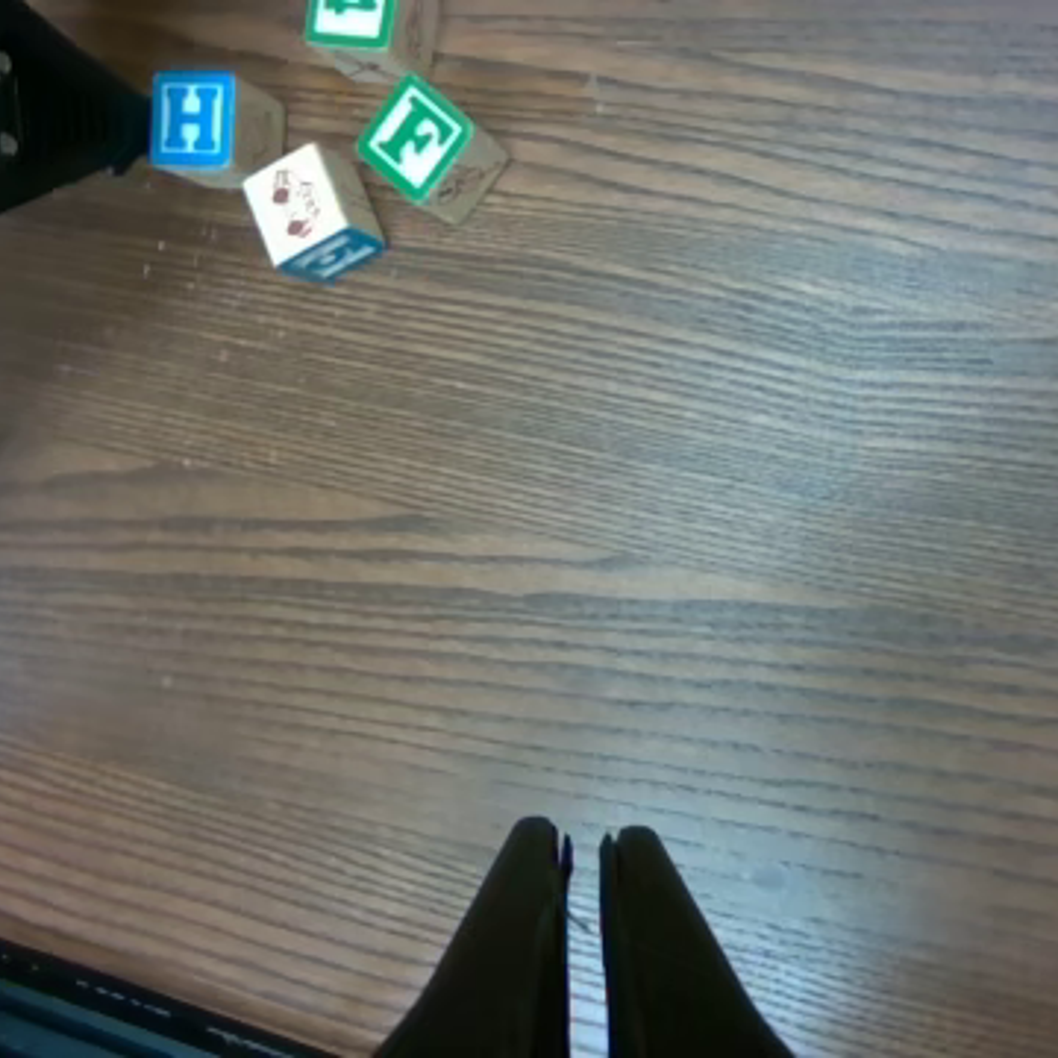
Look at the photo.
Input: To grasp the blue-faced cube at [216, 116], what opening width is needed?
Output: 0.042 meters
Input: Looking at the picture, what's the actual width of the green-framed picture cube at [424, 145]?
Output: 0.040 meters
Input: What's the camera's distance to the blue-faced cube at [216, 116]?
Output: 0.299 meters
Input: distance from the green-framed picture cube at [424, 145] to the blue-faced cube at [216, 116]?
Output: 0.069 meters
